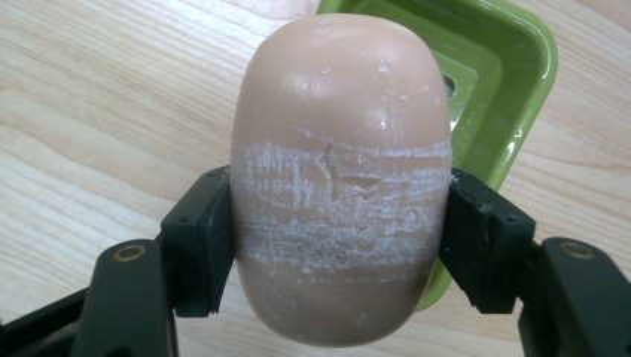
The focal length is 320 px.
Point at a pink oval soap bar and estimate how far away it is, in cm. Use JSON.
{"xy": [340, 159], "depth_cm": 7.2}
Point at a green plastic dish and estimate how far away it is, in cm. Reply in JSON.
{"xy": [490, 40], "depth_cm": 13.6}
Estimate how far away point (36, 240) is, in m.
0.166
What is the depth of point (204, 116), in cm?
15.7
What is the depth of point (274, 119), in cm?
7.4
